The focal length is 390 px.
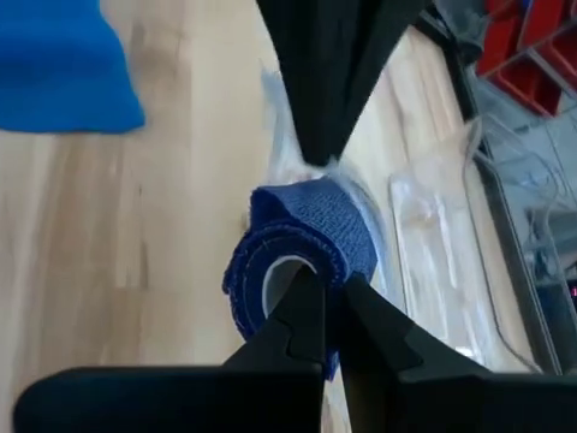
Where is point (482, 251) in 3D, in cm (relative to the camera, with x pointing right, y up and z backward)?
(24.5, -4.5, -48.5)

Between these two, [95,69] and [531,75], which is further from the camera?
[531,75]

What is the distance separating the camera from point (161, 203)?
0.776 feet

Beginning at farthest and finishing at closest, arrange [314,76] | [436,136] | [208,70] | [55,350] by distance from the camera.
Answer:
[436,136] → [208,70] → [55,350] → [314,76]

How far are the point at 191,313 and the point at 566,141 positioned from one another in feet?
14.661

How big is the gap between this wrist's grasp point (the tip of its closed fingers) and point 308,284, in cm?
1.8

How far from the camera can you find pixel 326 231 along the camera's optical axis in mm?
103

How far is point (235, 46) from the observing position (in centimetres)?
32.5

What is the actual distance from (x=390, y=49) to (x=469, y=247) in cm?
39.2

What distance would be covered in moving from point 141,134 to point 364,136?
23.6 cm

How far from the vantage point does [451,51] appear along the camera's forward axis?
637 millimetres

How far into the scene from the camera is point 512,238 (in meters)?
0.521

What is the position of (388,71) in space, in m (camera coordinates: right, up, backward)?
(0.127, 0.183, -0.490)

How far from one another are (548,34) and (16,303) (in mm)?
3153

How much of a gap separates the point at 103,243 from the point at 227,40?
0.666 feet

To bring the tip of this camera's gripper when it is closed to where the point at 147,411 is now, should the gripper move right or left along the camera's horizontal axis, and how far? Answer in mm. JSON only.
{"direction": "left", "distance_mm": 25}

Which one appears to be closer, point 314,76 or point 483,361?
point 314,76

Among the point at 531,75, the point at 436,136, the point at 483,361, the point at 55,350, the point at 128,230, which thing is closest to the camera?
the point at 55,350

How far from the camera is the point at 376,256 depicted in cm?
11.7

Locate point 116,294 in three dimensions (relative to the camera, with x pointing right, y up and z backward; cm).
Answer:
(-9.0, -4.0, -20.3)

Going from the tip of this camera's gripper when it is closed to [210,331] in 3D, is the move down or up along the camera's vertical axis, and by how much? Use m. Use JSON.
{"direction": "down", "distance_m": 0.049}

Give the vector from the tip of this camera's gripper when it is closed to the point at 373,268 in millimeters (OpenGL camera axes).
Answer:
(12, 4, -4)

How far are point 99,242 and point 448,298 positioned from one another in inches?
13.23

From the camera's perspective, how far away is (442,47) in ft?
2.100

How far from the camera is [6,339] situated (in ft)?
0.555

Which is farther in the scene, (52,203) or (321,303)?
(52,203)

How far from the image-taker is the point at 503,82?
281.4 cm
